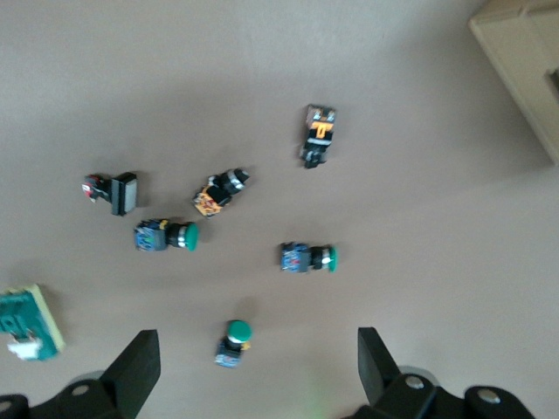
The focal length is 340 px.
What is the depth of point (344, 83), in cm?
41.0
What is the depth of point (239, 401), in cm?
62.6
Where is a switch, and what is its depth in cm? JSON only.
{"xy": [28, 324], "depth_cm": 47.8}
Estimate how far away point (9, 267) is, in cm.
48.6
